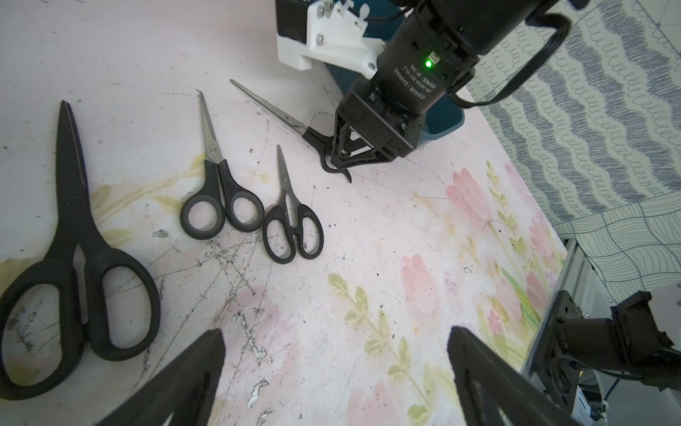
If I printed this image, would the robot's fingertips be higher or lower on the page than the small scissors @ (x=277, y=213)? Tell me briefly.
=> The robot's fingertips are lower in the image.
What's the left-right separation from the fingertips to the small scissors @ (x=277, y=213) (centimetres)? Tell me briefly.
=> About 5.5 centimeters left, I think.
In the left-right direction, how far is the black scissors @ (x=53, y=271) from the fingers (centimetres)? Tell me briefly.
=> Around 16.3 centimeters left.
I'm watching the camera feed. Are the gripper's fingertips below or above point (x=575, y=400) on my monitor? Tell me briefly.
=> The gripper's fingertips appear above point (x=575, y=400) in the 2D image.
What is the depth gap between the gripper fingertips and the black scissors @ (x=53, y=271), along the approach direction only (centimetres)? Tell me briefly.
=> Estimated 4.5 centimeters.
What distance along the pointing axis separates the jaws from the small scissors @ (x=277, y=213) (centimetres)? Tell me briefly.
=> It's 13.7 centimeters.
